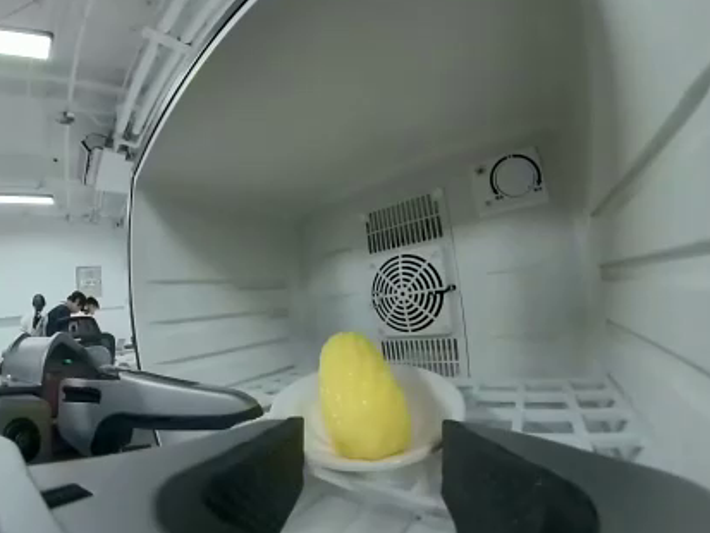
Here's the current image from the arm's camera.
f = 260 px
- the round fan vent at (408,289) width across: 8.3 centimeters
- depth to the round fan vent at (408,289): 26.8 centimeters
